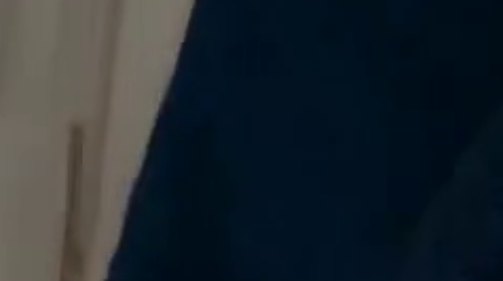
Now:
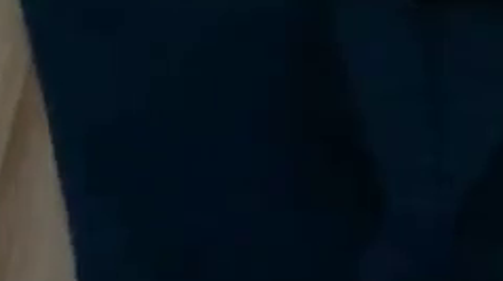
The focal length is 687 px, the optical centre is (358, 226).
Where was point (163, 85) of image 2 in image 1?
[428, 74]
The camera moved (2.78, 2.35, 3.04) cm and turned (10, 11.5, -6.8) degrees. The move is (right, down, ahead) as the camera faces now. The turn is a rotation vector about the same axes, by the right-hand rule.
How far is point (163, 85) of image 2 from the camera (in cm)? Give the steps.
In image 1: (428, 74)
Lens distortion: small
With the camera's turn undone = (428, 74) rotated by (-10, -11.5, 6.8) degrees = (300, 198)
Disparity in x = 300 - 163 = 137 px
Pixels from centre = 300 - 358 = -58 px
Depth = (focal length * move right - pixels from centre * move ahead) / disparity = (687 * 2.78 - (-58) * 3.04) / 137 = (1909.86 - (-176.32)) / 137 = 2086.18 / 137 = 15.2 cm
